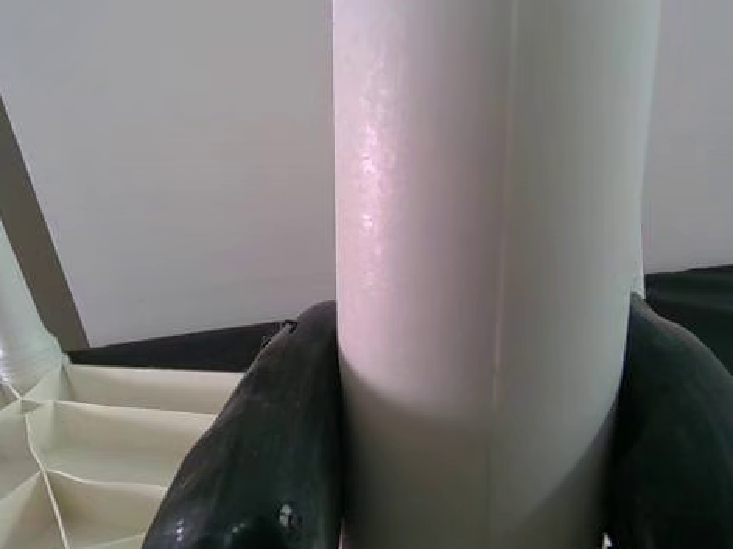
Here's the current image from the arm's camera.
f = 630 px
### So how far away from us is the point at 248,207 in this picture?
57.7 centimeters.

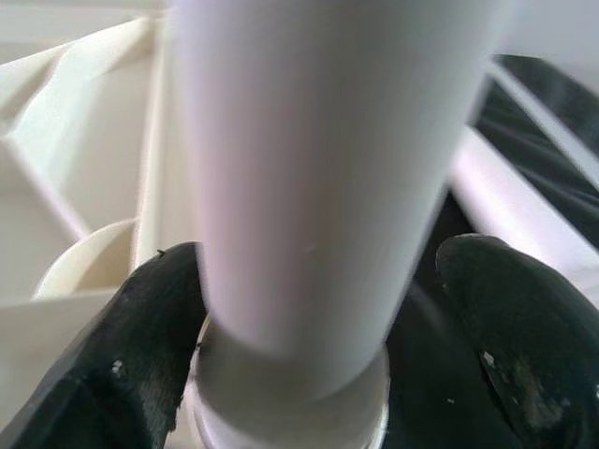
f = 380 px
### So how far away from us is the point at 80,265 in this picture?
15.8 centimeters.

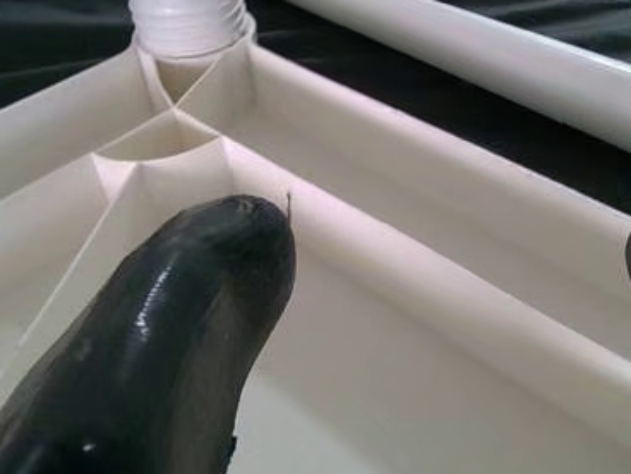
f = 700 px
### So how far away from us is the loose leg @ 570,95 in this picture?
27.5 centimeters.

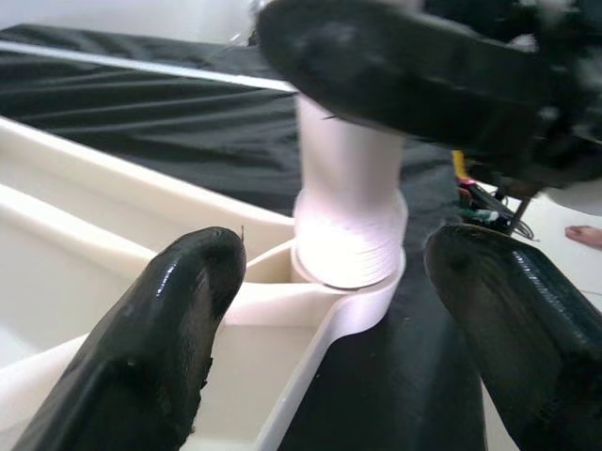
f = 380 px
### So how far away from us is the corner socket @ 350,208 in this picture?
15.8 centimeters.

